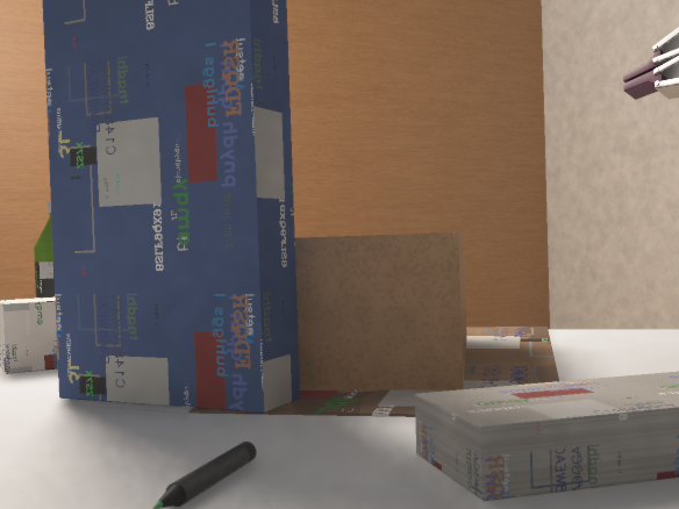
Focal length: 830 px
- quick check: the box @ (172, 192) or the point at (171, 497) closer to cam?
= point at (171, 497)
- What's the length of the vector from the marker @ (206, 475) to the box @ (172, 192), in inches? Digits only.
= 10.0
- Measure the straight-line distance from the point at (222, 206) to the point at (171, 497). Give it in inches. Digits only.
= 9.9
